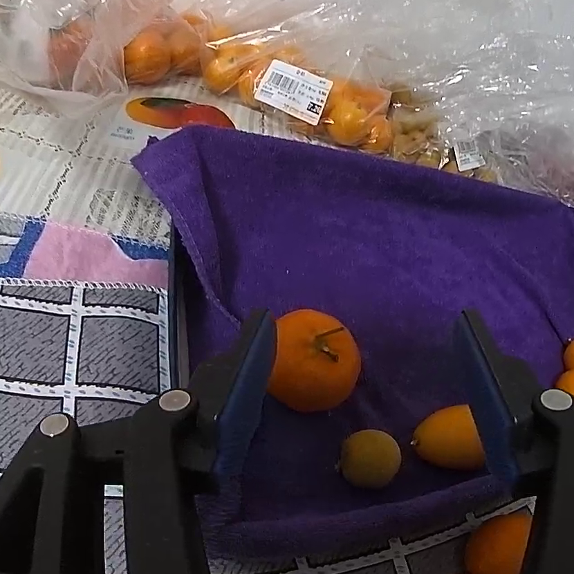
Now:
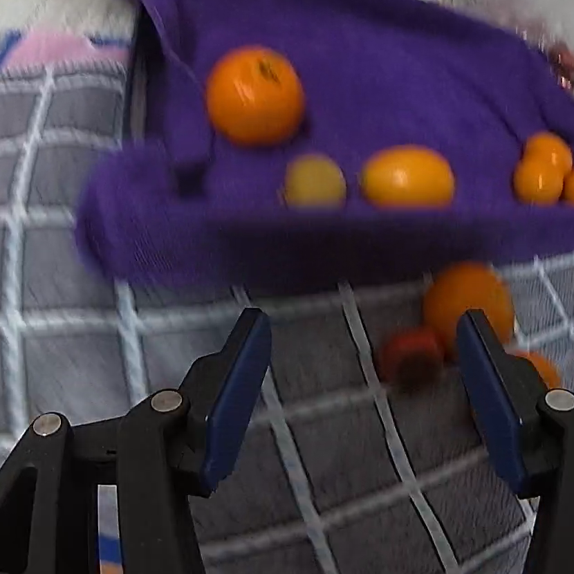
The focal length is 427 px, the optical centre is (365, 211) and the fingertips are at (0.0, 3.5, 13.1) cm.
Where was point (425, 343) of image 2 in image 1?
out of view
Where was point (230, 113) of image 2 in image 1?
[285, 387]
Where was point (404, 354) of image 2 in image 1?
out of view
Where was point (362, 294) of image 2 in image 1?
[410, 546]
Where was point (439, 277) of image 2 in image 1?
[483, 522]
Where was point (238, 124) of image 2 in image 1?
[293, 396]
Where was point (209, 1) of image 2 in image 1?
[249, 205]
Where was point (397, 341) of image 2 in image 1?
out of view
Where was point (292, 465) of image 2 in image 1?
out of view
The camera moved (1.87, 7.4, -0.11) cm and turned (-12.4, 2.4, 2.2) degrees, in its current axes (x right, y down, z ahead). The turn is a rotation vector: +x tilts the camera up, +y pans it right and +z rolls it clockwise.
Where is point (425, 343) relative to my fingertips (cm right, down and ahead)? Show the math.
Match in image 1: out of view, so can't triangulate
Estimated depth: about 14.5 cm
Right of the camera: about 2.1 cm
Down from the camera: about 4.7 cm
From the fingertips = (right, down, depth) - fingertips = (2.1, 4.7, 14.5) - (0.0, 3.5, 13.1) = (2.1, 1.2, 1.4) cm
Between the fingers? maybe
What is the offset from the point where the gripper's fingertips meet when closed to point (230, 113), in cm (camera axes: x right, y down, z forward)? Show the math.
Match in image 1: (285, 387)
Lens distortion: too large to triangulate
Estimated depth: about 16.2 cm
Right of the camera: about -5.4 cm
Down from the camera: about -3.9 cm
From the fingertips = (right, down, depth) - fingertips = (-5.4, -3.9, 16.2) - (0.0, 3.5, 13.1) = (-5.4, -7.4, 3.1) cm
Between the fingers? no
